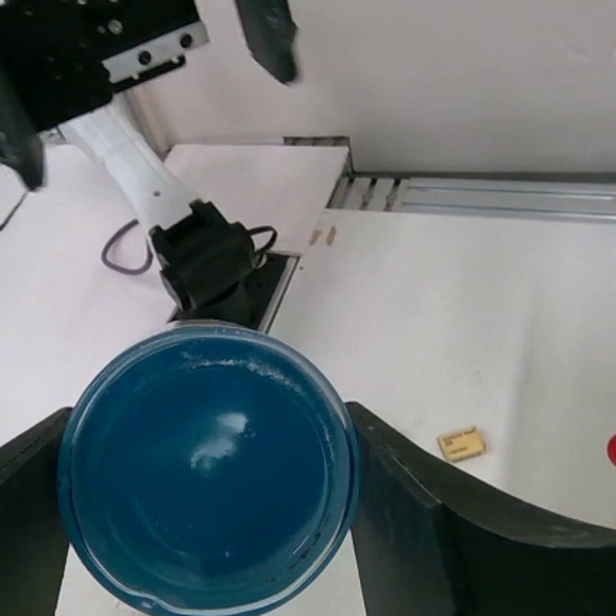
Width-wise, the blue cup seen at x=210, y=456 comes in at 6.2 cm.
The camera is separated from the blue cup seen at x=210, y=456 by 12.2 cm.
